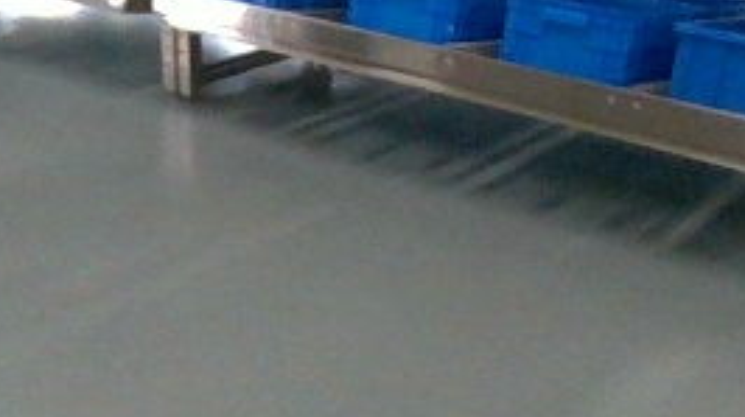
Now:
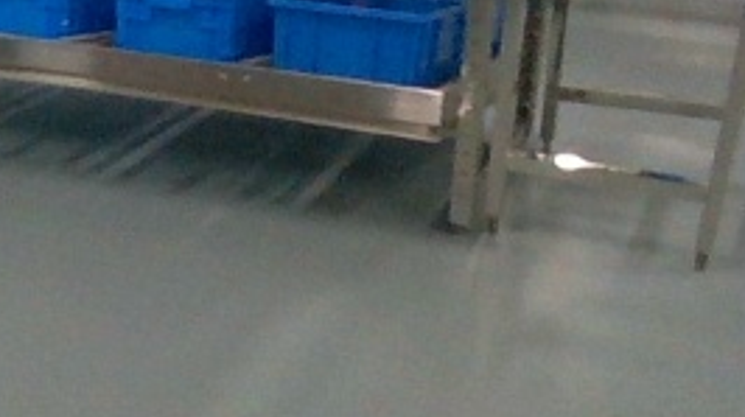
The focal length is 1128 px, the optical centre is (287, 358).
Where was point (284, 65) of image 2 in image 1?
[680, 95]
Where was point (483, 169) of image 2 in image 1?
out of view
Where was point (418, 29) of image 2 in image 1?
out of view
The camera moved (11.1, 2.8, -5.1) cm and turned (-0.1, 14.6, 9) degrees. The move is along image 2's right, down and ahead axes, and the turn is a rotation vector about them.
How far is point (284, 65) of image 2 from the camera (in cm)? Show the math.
Same point in image 1: (680, 95)
Lens distortion: small
Corrected for the turn = (680, 95) rotated by (0.1, -14.6, -9) degrees = (336, 72)
Disparity in x = 336 - 284 = 52 px
Pixels from centre = 336 - 287 = 49 px
Depth = (focal length * move right - pixels from centre * move ahead) / disparity = (1128 * 11.1 - 49 * (-5.1)) / 52 = (12520.8 - (-249.9)) / 52 = 12770.7 / 52 = 245.6 cm
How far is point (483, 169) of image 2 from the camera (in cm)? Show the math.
Same point in image 1: out of view, so can't triangulate
Depth by eye: about 254.4 cm
